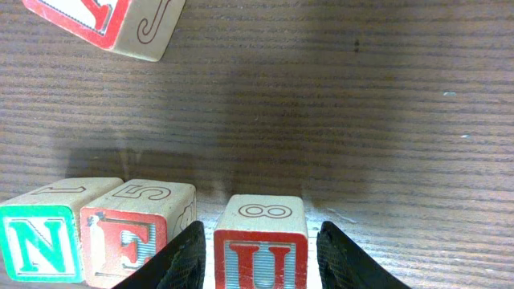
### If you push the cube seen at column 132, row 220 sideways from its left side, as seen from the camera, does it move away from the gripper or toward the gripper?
toward the gripper

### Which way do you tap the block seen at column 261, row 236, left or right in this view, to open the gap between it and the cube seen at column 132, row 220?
right

